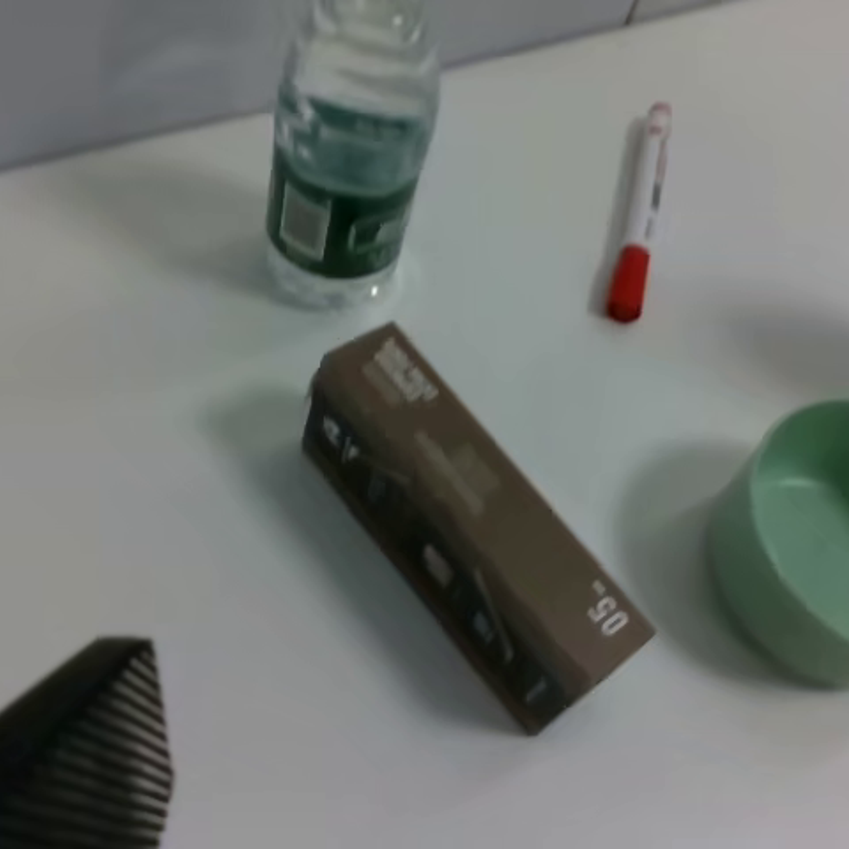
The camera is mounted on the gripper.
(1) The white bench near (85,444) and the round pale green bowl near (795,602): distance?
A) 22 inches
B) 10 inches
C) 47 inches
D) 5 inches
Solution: B
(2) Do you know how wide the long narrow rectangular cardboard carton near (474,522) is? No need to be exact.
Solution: 2 inches
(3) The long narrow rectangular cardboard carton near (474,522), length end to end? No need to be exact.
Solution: 6 inches
